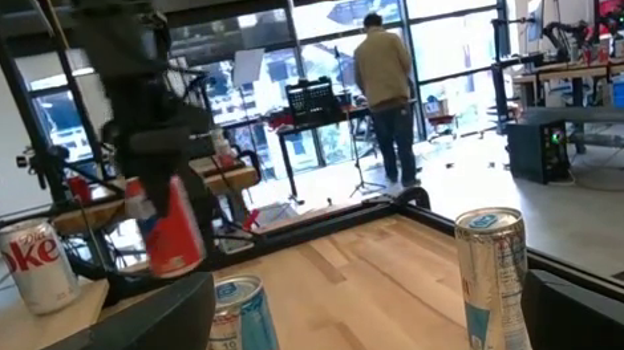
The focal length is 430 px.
If the silver can seen at column 489, row 228 tows the red can seen at column 170, row 232 behind it, which way is the pair heading in the image, right or left?
A) left B) right
Answer:
B
To line the red can seen at column 170, row 232 up horizontally with the silver can seen at column 489, row 228 in the image, which way should it slide, right or left?
A) left B) right
Answer:
B
Suppose the silver can seen at column 489, row 228 and the red can seen at column 170, row 232 traded spots. Would the silver can seen at column 489, row 228 then be nearer the camera than the red can seen at column 170, row 232?
A) no B) yes
Answer:
A
